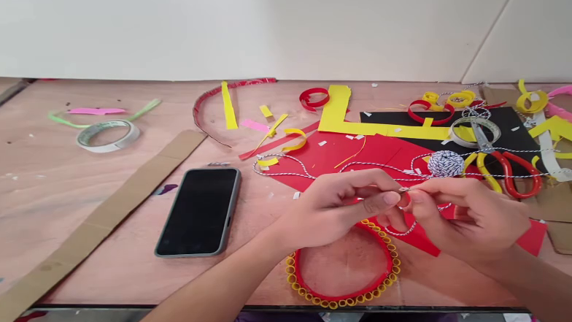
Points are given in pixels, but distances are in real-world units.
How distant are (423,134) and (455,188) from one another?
0.29 m

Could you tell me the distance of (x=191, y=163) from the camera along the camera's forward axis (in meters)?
0.43

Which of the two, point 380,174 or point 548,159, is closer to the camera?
point 380,174

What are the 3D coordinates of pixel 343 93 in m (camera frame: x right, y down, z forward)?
(0.125, -0.191, 0.505)

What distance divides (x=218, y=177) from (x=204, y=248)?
13.4 cm

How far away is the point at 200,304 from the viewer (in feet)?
0.66

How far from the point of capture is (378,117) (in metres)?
0.45

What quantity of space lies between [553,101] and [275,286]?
2.359 feet

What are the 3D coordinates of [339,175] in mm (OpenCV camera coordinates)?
(45, 16, 188)

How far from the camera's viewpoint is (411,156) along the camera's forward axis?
35.8 cm

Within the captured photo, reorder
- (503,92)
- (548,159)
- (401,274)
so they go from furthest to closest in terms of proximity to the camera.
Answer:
(503,92) → (548,159) → (401,274)

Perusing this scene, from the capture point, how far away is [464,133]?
1.221 ft

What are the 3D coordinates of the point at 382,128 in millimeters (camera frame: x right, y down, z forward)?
(181, -83, 415)

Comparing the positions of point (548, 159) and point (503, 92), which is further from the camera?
point (503, 92)

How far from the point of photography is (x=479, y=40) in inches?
15.68

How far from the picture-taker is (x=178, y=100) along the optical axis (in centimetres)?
57.0

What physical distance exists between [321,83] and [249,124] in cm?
21.4

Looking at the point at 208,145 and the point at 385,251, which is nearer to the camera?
the point at 385,251

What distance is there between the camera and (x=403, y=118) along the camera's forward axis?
428 millimetres

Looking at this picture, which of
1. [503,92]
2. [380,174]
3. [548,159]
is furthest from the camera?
[503,92]

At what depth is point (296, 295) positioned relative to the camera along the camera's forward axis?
24.6 cm

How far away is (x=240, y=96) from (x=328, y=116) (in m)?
0.21

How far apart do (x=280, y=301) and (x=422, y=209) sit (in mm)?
217
